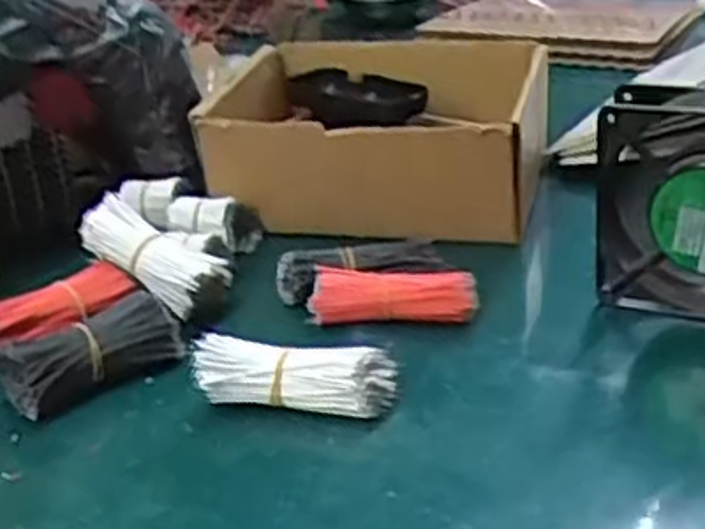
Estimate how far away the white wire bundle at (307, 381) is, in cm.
51.2
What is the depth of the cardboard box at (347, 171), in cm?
74.2
